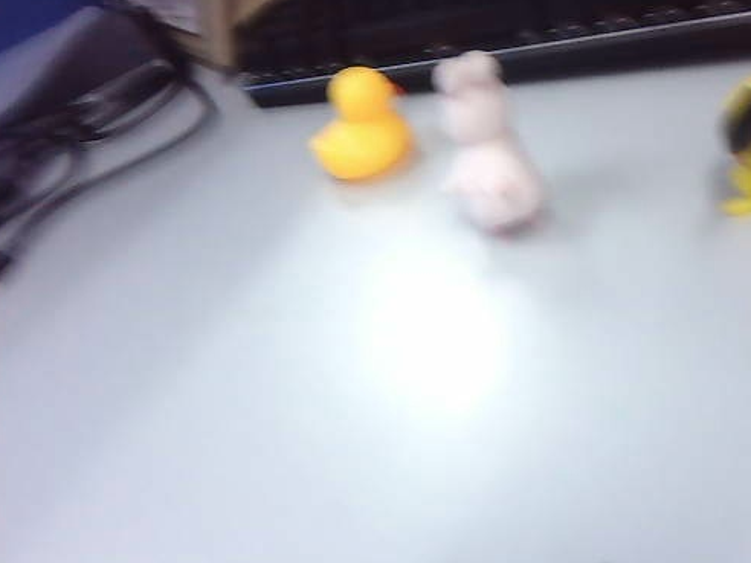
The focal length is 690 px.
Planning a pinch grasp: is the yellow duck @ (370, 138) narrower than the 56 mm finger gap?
yes
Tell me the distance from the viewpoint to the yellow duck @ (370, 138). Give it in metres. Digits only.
0.337
